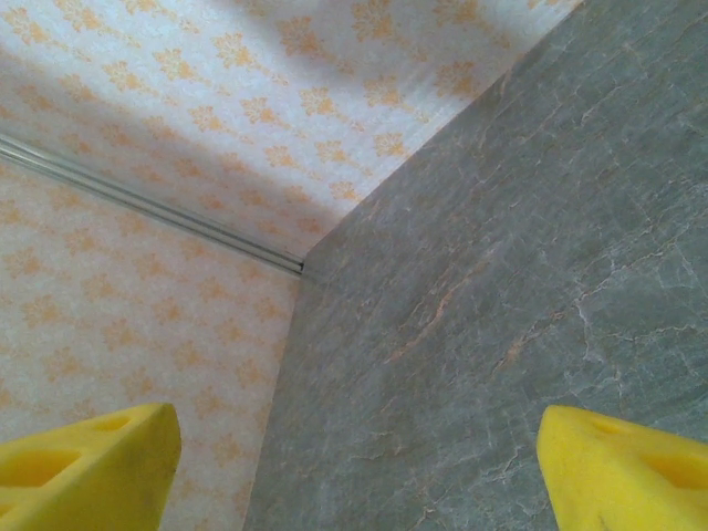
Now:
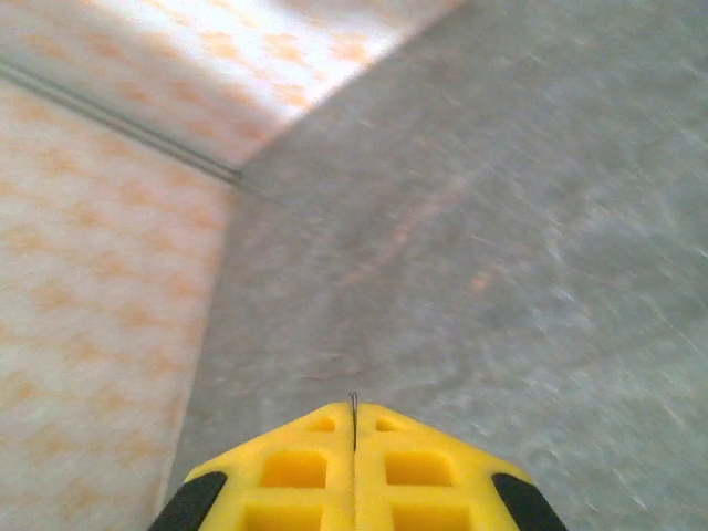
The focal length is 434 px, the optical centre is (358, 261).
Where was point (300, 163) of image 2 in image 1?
[353, 250]
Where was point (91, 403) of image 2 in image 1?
hidden
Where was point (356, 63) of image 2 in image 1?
[395, 157]
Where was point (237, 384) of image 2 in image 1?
[297, 468]
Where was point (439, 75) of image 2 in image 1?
[467, 159]
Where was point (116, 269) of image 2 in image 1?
[194, 358]
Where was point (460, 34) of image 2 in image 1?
[483, 121]
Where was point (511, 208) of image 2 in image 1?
[537, 274]
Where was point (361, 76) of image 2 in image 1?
[402, 168]
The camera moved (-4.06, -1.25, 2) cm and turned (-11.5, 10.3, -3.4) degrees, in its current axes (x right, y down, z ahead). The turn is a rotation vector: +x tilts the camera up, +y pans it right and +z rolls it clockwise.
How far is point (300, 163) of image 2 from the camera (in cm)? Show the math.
Match in image 1: (353, 250)
Lens distortion: small
With the camera's turn undone = (353, 250) rotated by (11.5, -10.3, 3.4) degrees = (276, 157)
Shift in x = 276 − 300 = -24 px
Pixels from centre = 276 − 358 = -82 px
Depth = (focal length × move right − pixels from centre × move ahead) / shift = (434 × (-4.06) − (-82) × 2) / (-24) = (-1762.04 − (-164)) / (-24) = -1598.04 / (-24) = 66.6 cm
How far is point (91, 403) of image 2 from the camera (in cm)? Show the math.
Match in image 1: hidden, so can't triangulate
Estimated depth ≈ 68.9 cm
